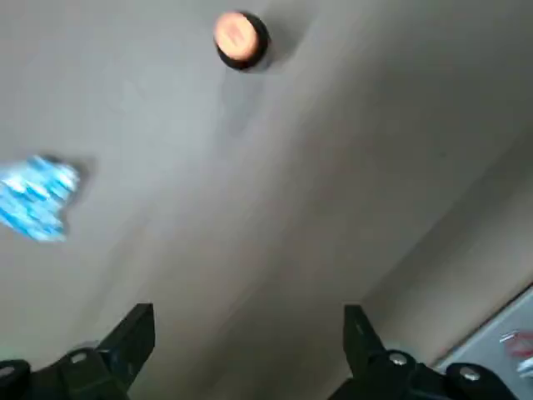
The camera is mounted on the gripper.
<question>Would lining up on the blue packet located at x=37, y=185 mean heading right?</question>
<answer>Nope.</answer>
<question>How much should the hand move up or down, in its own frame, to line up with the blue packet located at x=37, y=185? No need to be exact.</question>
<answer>Up by 0.04 m.</answer>
